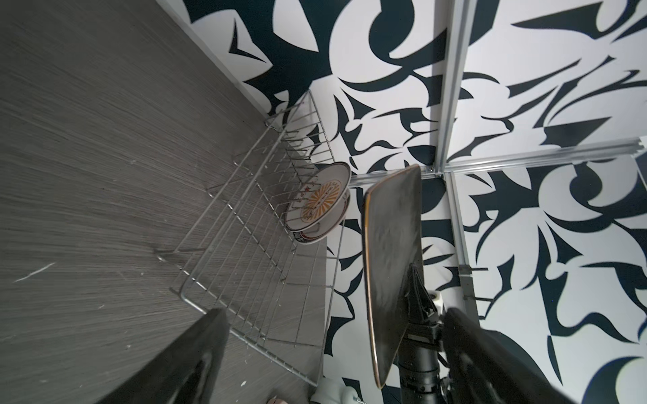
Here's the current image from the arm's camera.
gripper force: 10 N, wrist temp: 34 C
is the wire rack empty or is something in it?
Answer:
It's not empty, there's patterned round dishware in it.
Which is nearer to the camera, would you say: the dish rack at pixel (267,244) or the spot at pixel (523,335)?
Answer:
the dish rack at pixel (267,244)
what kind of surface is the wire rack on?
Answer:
grey, wood-grain-look surface
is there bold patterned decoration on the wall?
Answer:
Yes, the wall has a large dark and white swirling pattern.
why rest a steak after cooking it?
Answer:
so it keeps more of its juices
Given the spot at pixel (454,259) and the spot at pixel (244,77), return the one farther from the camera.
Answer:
the spot at pixel (454,259)
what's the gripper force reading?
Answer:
The gripper force is 10 N.
